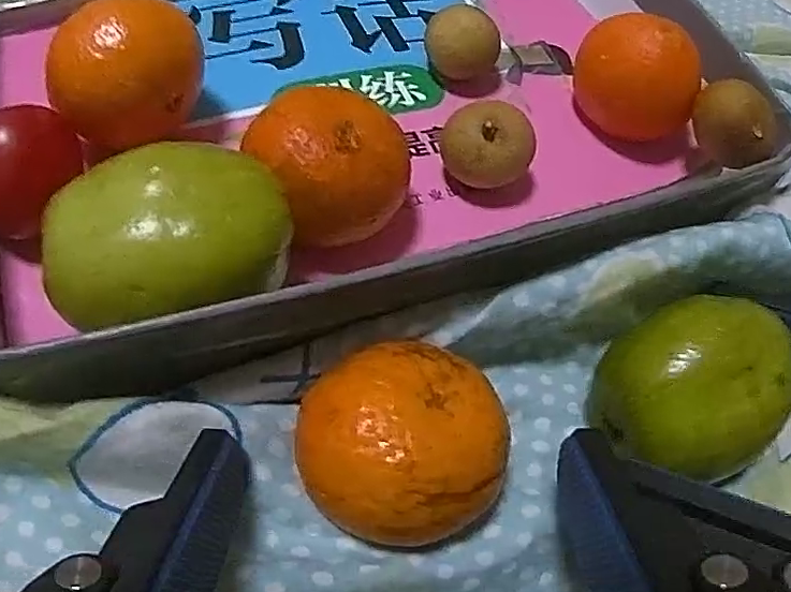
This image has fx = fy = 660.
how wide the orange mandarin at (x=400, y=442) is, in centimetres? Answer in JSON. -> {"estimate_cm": 4.0}
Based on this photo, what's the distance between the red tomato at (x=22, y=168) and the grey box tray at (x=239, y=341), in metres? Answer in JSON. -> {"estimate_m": 0.061}
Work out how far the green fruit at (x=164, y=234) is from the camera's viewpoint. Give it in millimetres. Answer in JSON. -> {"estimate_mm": 108}
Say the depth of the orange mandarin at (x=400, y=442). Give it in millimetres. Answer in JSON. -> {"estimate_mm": 110}
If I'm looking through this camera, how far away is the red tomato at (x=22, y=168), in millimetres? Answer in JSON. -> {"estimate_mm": 121}
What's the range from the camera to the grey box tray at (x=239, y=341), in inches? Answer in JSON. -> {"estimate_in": 4.6}
